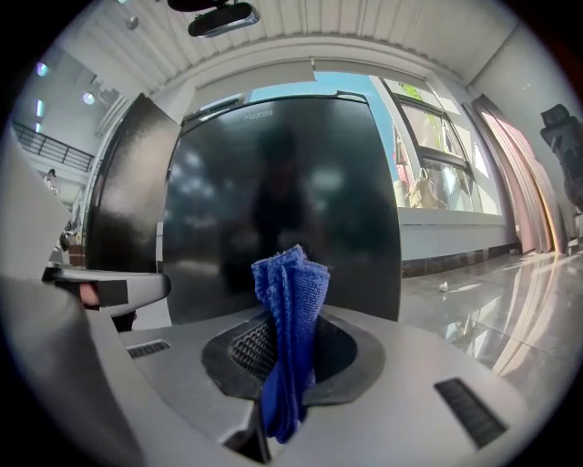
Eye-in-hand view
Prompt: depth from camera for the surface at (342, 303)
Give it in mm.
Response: About 164 mm.

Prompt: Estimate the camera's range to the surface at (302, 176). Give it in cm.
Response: About 17.5 cm.

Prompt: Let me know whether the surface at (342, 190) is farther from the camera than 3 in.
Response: Yes.

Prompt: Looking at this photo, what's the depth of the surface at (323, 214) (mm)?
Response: About 171 mm.

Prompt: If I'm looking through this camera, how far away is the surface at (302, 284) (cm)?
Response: About 8.0 cm.

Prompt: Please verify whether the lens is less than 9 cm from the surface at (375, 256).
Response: No.

